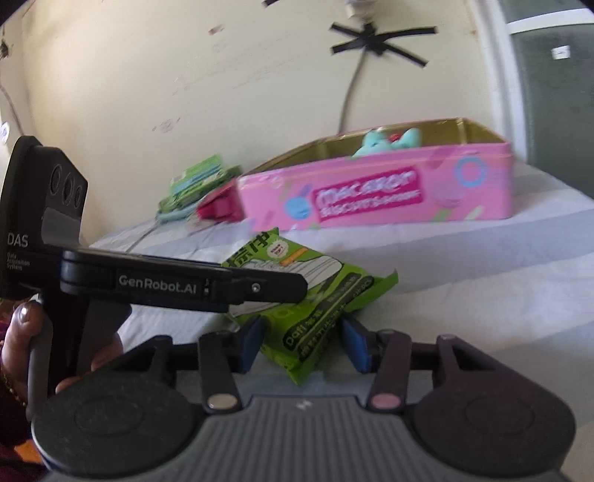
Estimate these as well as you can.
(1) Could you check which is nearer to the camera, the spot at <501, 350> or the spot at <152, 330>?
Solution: The spot at <501, 350> is closer.
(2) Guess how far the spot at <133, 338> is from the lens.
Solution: Depth: 20.6 centimetres.
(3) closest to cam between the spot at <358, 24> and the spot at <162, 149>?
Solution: It's the spot at <358, 24>.
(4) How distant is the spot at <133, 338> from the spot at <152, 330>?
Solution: That's roughly 2.4 centimetres.
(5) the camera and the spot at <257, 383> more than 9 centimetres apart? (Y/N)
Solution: Y
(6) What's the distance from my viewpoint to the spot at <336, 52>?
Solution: 43.3 centimetres or so.
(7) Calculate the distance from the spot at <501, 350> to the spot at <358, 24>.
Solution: 57.9 centimetres
